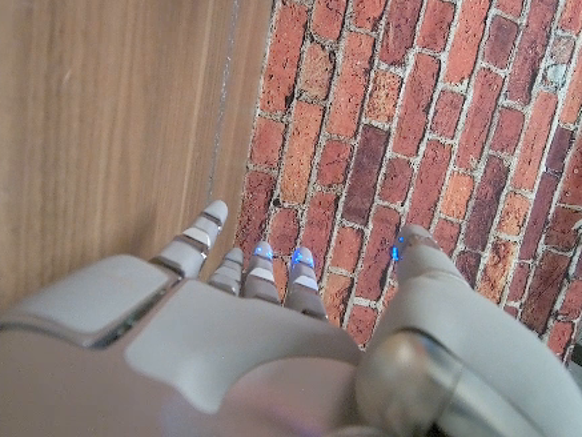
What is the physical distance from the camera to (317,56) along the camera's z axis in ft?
1.883

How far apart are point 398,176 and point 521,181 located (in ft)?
0.885

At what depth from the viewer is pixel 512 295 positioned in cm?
67.1

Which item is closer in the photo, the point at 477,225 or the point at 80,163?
the point at 80,163

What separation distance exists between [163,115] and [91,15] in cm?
7.7

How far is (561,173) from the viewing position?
64.7 cm

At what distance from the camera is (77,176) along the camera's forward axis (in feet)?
0.411

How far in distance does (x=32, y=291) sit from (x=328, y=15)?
61.4 centimetres

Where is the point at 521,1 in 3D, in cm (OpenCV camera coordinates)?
(44.8, -38.8, 58.3)

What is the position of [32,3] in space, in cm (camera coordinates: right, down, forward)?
(-7.8, -6.0, 9.3)

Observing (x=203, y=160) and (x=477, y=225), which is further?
(x=477, y=225)

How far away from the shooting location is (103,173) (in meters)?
0.142

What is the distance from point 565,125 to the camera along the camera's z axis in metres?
0.633

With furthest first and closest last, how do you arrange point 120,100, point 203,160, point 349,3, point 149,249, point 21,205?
point 349,3, point 203,160, point 149,249, point 120,100, point 21,205

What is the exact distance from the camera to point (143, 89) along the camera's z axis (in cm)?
16.5

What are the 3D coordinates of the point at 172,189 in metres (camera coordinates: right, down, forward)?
(-0.092, -0.020, 0.232)

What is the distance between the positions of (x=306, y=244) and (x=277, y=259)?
68 millimetres

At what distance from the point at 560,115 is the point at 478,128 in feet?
0.623

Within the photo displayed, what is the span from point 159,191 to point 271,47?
0.460 metres

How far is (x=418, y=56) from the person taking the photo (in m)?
0.582

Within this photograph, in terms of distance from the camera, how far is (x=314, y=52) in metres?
0.573

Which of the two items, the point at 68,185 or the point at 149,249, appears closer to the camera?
the point at 68,185

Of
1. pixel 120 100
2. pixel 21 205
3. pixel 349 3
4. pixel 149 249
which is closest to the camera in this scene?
pixel 21 205
